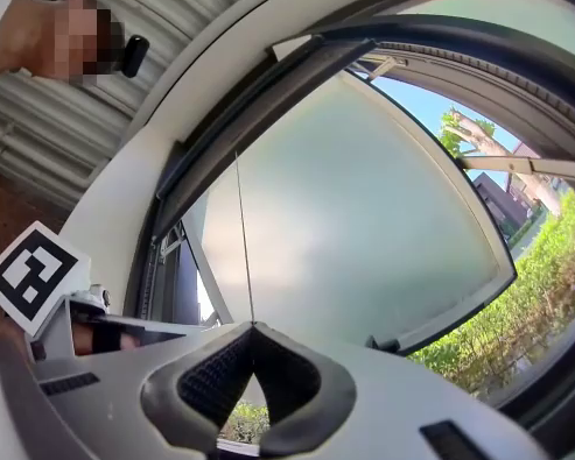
Question: Looking at this photo, would you say the spot at (118, 162) is nearer to the camera than the spot at (372, 196)? Answer yes or no.
Answer: no

Question: I want to know how far the spot at (366, 87) is from the camera.
Answer: around 16 inches

Question: At what distance from the camera does the spot at (155, 113) appear?
Answer: around 34 inches

Question: Could you work out the distance between the spot at (118, 162) and the spot at (351, 220)?
Answer: around 38 inches

Question: What's the camera's distance to the spot at (351, 220)?
Answer: around 18 inches

Question: Find the depth of the spot at (287, 256).
Answer: around 20 inches

